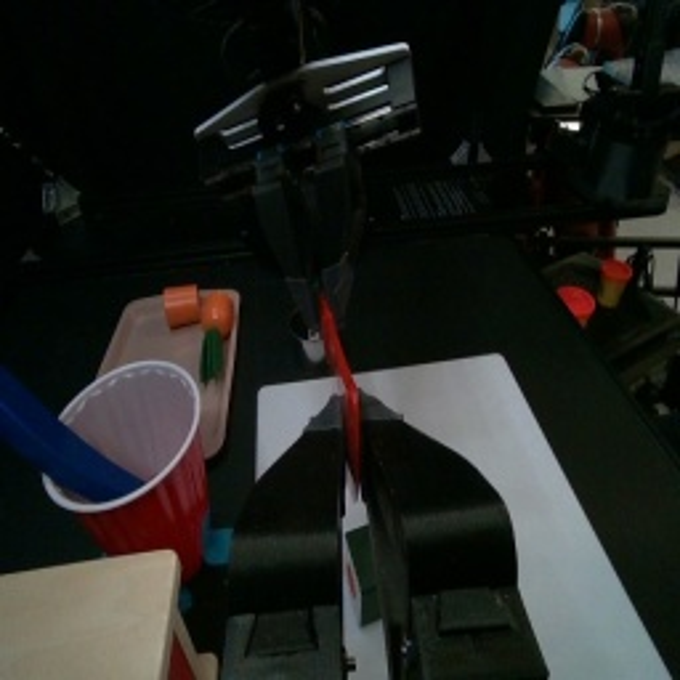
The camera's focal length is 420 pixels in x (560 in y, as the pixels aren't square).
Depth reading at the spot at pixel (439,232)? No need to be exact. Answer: That's 692 millimeters.
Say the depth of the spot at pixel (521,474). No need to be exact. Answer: Estimated at 393 millimeters.
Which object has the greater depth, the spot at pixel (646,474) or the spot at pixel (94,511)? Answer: The spot at pixel (646,474) sits farther back.
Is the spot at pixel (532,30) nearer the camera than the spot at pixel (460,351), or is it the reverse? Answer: The spot at pixel (460,351) is nearer.
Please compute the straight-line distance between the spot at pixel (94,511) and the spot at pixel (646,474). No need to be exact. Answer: 465 millimeters
